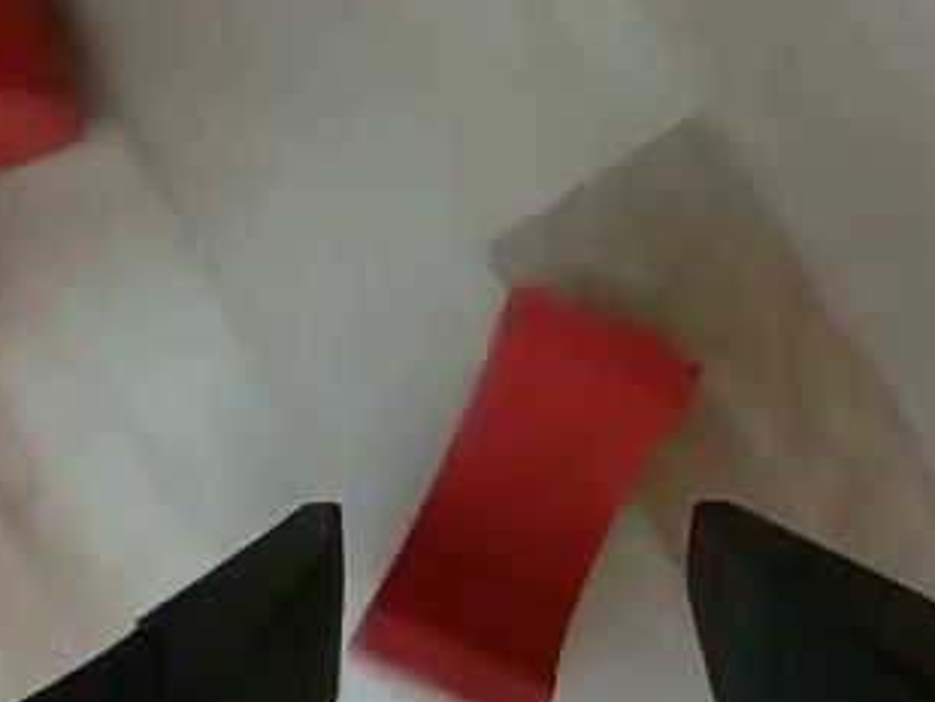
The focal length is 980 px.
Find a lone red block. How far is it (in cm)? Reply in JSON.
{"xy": [528, 509], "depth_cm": 14.7}
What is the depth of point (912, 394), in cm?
16.6
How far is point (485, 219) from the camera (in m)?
0.173
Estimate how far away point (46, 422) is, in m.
0.179
